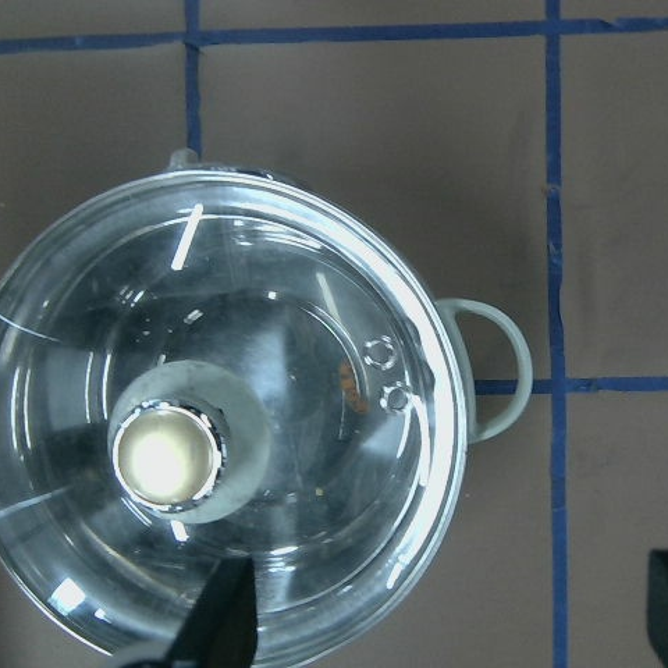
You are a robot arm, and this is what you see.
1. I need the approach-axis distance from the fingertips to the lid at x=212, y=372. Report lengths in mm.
117 millimeters
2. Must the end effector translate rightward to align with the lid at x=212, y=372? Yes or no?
no
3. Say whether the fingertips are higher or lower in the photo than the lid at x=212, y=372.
lower
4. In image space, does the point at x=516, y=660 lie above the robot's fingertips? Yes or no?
no
